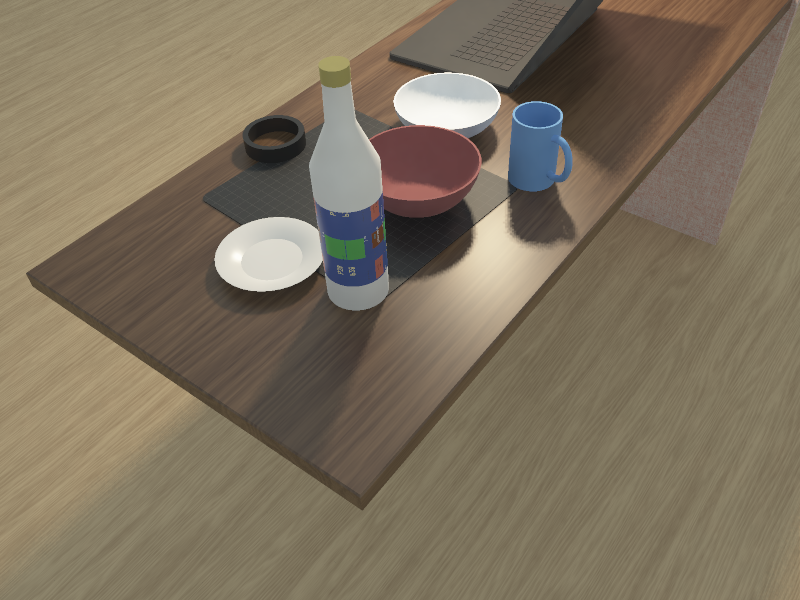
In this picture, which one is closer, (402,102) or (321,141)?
(321,141)

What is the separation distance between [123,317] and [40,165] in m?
1.578

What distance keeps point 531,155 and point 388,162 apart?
20.1 centimetres

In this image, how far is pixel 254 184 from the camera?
1102 millimetres

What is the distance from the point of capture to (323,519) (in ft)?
4.672

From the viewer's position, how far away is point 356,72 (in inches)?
51.95

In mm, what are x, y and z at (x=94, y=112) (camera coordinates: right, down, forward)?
(-981, -602, 2461)

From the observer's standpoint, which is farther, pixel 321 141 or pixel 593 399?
pixel 593 399

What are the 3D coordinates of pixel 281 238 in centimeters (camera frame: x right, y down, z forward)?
(-15.6, -8.1, 101.0)

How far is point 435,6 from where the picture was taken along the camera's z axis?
1486 mm

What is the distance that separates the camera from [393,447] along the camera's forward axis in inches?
30.83

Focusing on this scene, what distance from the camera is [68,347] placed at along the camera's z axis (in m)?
1.751

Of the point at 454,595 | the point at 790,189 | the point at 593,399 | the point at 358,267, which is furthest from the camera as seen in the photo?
the point at 790,189

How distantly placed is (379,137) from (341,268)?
276 millimetres

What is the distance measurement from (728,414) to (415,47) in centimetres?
95.3

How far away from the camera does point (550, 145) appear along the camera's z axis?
101.7 centimetres

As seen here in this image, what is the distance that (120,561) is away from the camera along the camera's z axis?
1381mm

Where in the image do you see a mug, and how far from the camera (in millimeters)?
[537, 147], 1015 millimeters

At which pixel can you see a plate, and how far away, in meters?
(269,254), 0.989 meters
